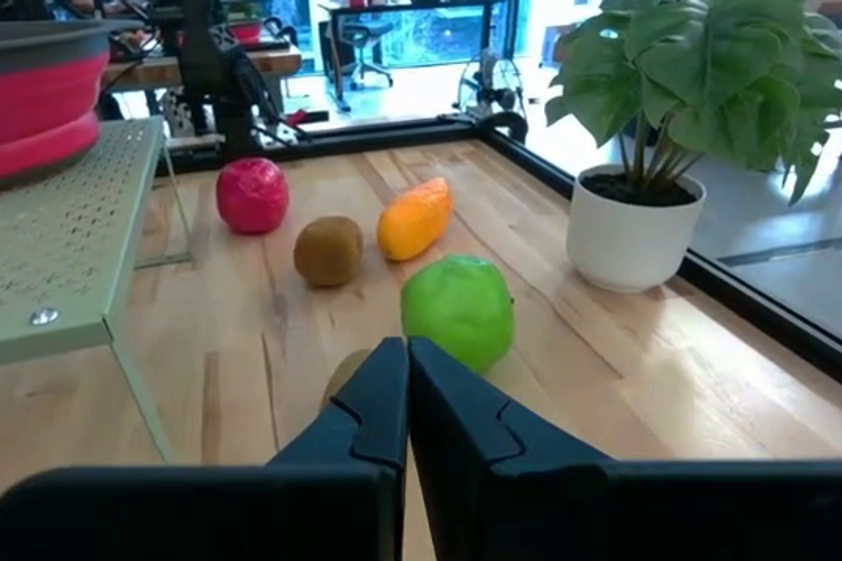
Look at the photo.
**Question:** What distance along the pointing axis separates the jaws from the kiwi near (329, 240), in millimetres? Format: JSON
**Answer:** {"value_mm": 310}

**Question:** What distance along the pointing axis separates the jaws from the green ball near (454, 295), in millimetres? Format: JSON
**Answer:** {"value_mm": 192}

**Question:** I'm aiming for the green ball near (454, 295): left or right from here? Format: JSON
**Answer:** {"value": "right"}

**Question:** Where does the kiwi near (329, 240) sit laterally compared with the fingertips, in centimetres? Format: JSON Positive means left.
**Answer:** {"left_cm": 4.1}

